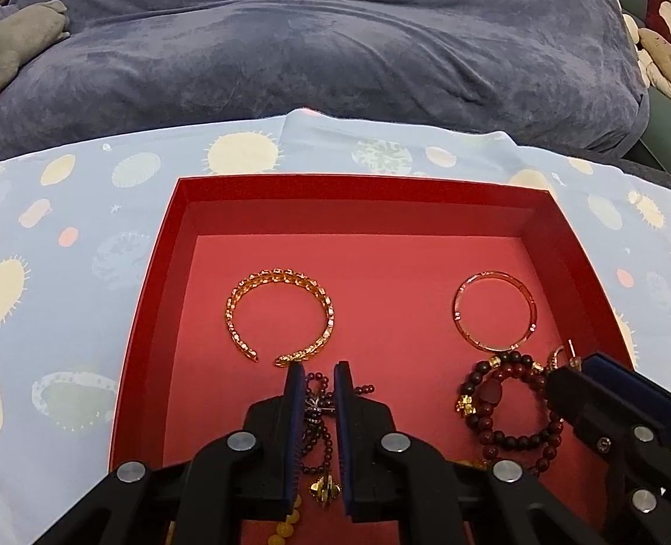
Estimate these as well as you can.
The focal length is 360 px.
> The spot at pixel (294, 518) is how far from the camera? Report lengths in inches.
5.2in
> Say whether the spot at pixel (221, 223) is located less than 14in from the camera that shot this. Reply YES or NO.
YES
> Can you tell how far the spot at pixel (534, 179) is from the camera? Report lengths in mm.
284mm
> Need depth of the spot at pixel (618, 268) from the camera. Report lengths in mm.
242mm
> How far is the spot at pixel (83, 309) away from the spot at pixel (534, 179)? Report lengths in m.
0.368m
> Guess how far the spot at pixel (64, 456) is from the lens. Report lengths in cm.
13.3cm
